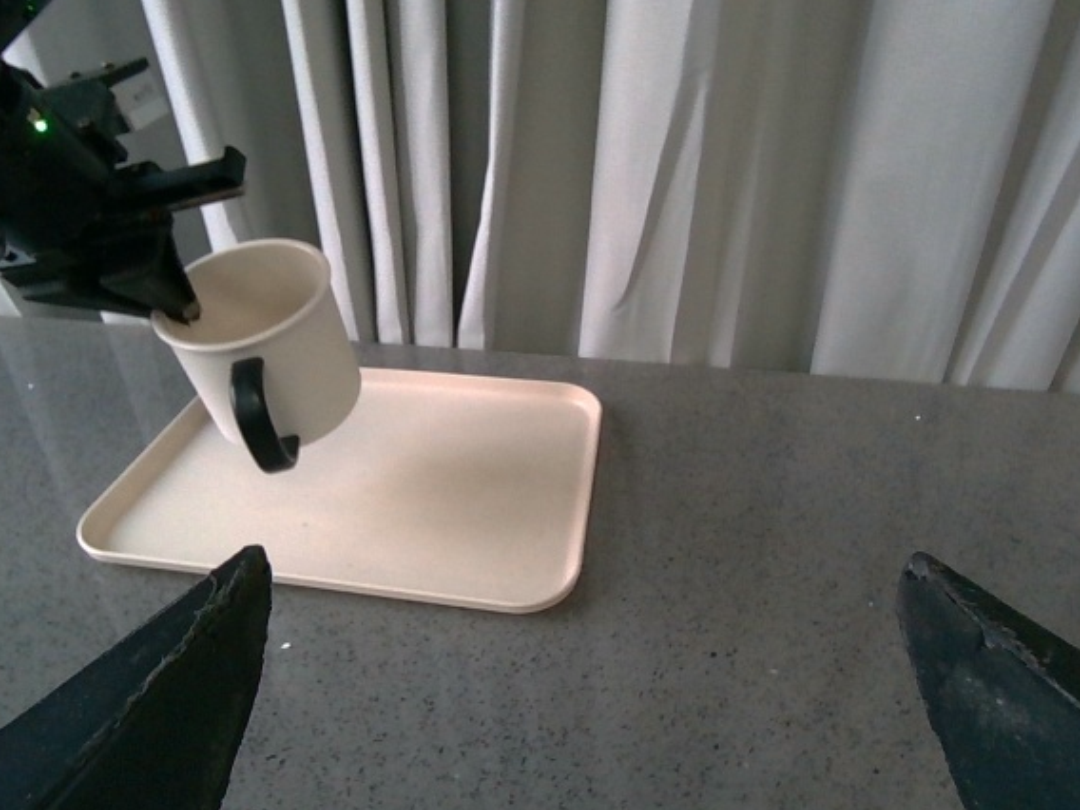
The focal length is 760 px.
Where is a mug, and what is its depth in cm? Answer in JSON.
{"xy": [267, 360], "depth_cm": 37.7}
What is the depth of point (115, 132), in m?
0.35
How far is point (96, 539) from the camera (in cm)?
46.4
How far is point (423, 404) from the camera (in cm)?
59.5
